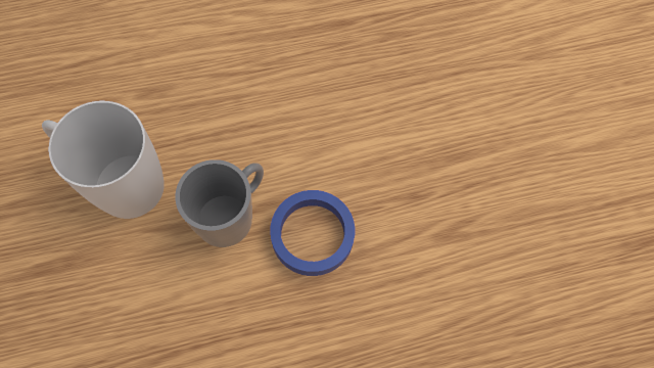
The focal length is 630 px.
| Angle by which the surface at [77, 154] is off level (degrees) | 87 |
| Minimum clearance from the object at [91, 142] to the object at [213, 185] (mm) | 35 |
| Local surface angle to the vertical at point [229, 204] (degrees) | 90 |
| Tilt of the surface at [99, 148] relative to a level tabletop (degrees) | 85 |
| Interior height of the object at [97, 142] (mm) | 126 |
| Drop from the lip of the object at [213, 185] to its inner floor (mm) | 89 |
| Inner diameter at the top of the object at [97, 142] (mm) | 95 |
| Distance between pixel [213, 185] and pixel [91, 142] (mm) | 148 |
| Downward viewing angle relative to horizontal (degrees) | 69 |
